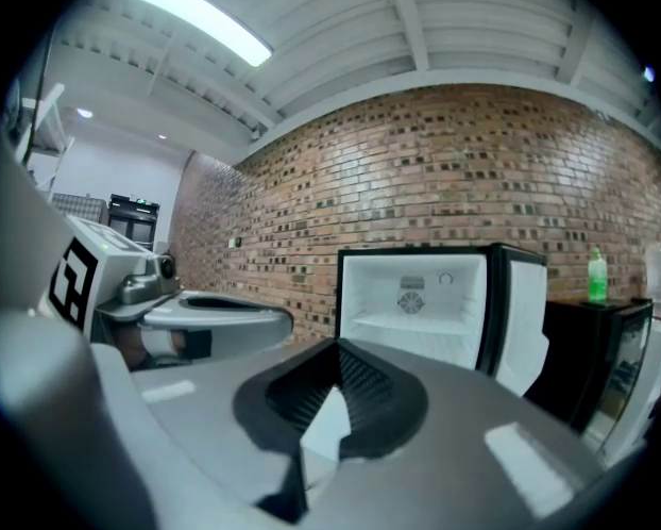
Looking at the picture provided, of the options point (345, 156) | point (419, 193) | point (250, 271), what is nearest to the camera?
point (419, 193)

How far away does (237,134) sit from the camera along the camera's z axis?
57.38 inches

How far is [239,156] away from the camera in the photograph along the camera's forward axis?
163.2 centimetres

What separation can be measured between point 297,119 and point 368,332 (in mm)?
1867

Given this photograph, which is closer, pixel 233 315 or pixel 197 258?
pixel 233 315

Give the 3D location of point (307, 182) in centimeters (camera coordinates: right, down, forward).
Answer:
(-16.9, -60.0, 108.7)

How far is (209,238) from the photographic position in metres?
1.971

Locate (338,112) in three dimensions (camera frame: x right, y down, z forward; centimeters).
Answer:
(5.5, -123.0, 99.6)

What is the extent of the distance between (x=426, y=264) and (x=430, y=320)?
8.90 inches

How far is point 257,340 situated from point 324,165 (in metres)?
1.187

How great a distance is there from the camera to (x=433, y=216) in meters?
0.679

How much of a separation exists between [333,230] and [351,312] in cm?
57.9

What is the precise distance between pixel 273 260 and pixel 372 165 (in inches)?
37.77

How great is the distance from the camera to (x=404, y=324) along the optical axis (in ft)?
1.433

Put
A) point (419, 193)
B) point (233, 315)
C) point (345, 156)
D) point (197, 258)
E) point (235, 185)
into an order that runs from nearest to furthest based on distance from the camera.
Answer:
1. point (233, 315)
2. point (419, 193)
3. point (345, 156)
4. point (235, 185)
5. point (197, 258)

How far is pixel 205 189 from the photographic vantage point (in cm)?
235.0

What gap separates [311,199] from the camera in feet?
3.466

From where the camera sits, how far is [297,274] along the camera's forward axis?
3.554 feet

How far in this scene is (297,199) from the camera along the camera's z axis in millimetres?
1128

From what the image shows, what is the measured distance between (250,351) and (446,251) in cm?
42.7

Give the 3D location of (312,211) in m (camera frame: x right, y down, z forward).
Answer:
(-0.119, -0.361, 1.045)

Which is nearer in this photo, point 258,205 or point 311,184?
point 311,184

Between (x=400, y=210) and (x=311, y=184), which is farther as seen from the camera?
(x=311, y=184)
